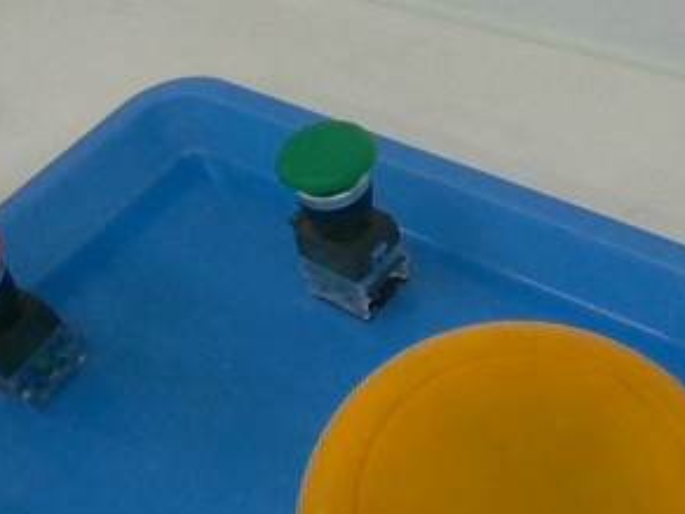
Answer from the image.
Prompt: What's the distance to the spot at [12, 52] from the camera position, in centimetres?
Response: approximately 59.7 centimetres

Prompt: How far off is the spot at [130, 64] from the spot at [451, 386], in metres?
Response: approximately 0.518 metres

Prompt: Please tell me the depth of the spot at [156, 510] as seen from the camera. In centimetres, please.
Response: approximately 34.3 centimetres

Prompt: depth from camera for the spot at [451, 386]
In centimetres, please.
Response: approximately 7.7 centimetres

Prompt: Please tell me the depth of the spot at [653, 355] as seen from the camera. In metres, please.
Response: approximately 0.353 metres

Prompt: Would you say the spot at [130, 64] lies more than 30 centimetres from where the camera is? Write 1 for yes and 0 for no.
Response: 1

